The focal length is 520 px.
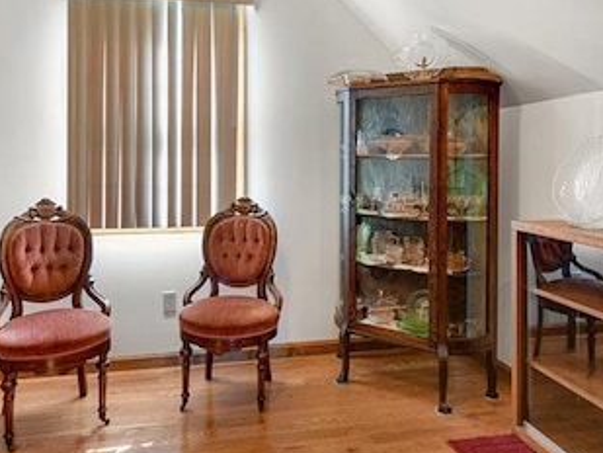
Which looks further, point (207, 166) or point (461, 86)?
point (207, 166)

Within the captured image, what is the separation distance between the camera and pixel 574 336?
2088 millimetres

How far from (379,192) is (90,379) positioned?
200 centimetres

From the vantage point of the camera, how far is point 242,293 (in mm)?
3289

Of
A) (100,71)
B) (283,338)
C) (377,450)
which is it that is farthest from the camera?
(283,338)

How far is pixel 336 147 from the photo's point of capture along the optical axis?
11.0 ft

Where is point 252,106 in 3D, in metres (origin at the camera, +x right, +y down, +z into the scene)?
(-0.31, -0.76, 3.19)

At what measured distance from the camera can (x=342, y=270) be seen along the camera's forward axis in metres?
3.16

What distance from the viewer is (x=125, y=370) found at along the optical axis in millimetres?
3225

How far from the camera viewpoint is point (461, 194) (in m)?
2.86

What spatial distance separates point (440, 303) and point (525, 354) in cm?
59

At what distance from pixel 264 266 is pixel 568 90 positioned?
1.82 metres

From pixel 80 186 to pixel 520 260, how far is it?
7.65 ft

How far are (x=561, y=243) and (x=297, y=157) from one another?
5.53ft

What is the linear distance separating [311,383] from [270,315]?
568 millimetres

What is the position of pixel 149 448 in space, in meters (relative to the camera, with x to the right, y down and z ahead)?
(-0.67, 0.95, 2.43)

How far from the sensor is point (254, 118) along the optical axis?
3.21 meters

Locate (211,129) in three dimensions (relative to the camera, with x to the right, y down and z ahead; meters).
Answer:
(-0.55, -0.60, 3.12)

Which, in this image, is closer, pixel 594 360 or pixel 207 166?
pixel 594 360

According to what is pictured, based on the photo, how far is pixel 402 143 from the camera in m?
2.92

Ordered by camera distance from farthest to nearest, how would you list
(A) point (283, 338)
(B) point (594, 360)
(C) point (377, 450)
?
(A) point (283, 338) > (C) point (377, 450) > (B) point (594, 360)

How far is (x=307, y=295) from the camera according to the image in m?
3.44

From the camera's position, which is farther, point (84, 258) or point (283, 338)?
point (283, 338)
